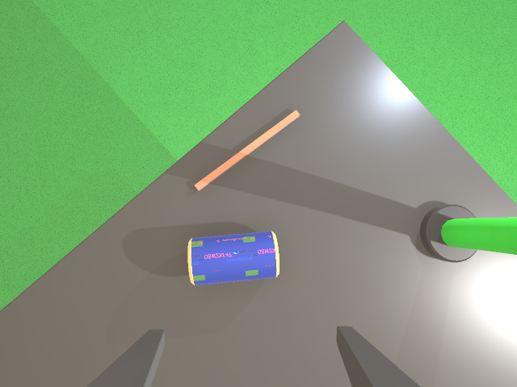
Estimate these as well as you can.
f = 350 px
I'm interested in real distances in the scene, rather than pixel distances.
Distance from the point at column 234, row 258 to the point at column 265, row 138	0.194 meters
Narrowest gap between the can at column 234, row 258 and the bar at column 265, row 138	0.073 meters
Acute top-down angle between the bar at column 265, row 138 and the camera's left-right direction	38°
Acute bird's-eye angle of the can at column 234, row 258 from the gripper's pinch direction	4°
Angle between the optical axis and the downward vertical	7°
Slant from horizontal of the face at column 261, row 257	1°
